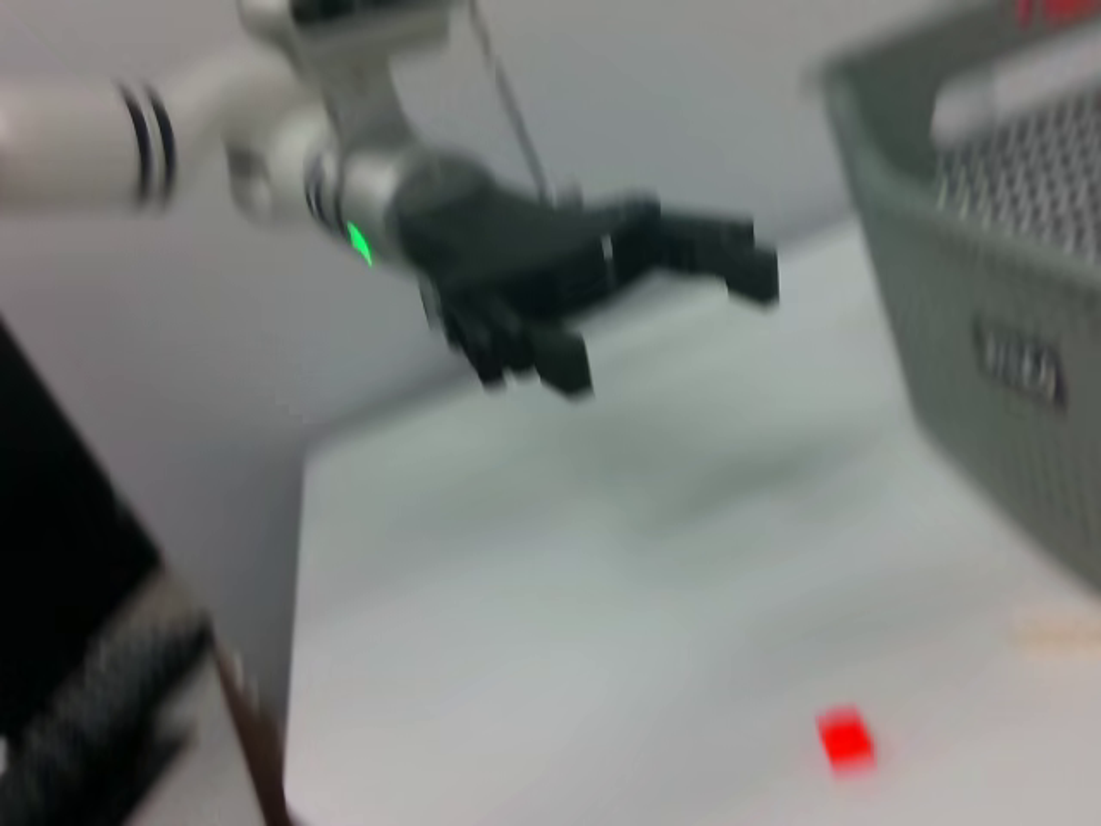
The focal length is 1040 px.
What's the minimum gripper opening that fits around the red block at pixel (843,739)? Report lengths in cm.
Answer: 1.7 cm.
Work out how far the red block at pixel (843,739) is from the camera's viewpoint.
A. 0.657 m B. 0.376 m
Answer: B
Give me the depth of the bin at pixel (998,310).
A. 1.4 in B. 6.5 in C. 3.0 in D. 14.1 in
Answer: D
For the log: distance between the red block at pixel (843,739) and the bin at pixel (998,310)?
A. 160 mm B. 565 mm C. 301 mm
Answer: A
